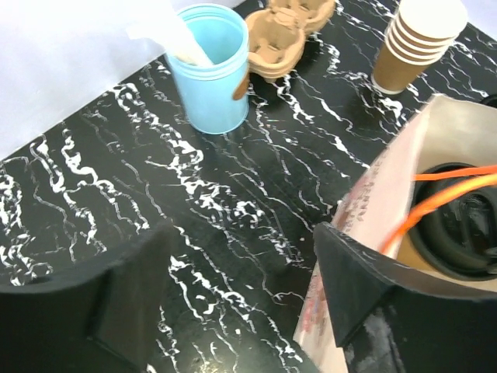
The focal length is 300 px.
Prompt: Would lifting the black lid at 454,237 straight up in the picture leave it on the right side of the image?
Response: yes

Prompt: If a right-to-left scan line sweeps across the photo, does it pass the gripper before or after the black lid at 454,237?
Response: after

